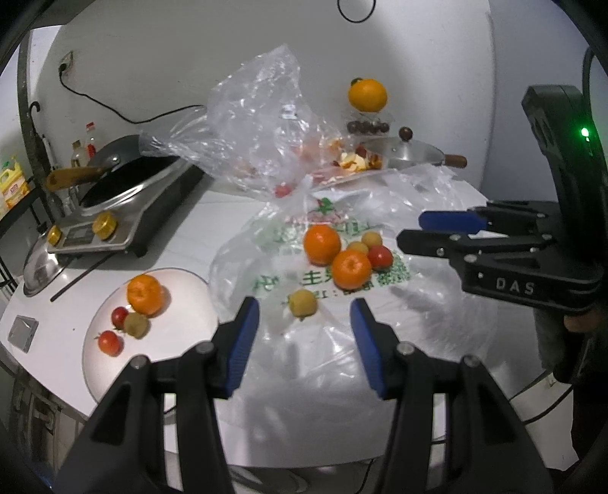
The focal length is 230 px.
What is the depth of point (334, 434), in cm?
12.8
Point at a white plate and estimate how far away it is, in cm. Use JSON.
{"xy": [182, 334], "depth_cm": 19.8}
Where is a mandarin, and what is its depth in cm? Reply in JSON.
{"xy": [144, 294], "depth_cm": 19.8}
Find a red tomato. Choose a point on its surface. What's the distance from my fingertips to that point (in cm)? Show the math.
Where the fingertips would meet: pixel (302, 306), depth: about 13.1 cm
Red tomato: pixel (380, 256), depth: about 24.4 cm
Forward = object depth - fingertip depth = 24.4 - 13.1 = 11.3 cm
Right of the fingertips: about 8.4 cm
Down from the fingertips: about -2.3 cm
Distance = sqrt(forward^2 + right^2 + down^2) = sqrt(11.3^2 + 8.4^2 + (-2.3)^2) = 14.3 cm
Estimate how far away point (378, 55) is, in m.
0.479
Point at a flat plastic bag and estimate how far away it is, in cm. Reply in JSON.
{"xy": [342, 342], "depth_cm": 18.8}
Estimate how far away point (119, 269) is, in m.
0.294
